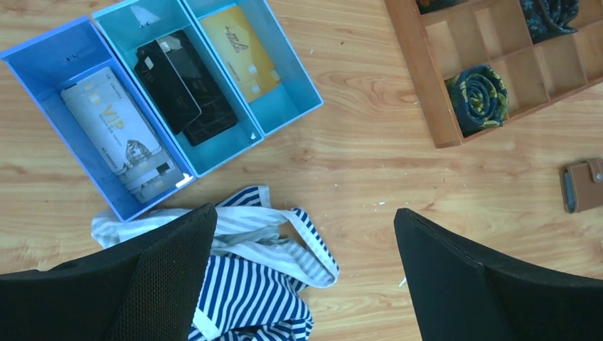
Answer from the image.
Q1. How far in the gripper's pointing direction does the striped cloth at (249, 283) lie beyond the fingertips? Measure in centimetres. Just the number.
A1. 2.9

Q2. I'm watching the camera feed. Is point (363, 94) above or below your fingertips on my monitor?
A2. above

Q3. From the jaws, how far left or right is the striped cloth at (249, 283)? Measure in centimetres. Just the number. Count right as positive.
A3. -5.7

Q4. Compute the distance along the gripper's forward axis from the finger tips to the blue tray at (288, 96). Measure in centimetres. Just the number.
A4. 23.5

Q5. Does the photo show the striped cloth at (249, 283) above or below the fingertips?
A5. below

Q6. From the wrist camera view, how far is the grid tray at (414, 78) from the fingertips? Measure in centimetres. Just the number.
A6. 35.3

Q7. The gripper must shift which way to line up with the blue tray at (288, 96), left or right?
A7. left

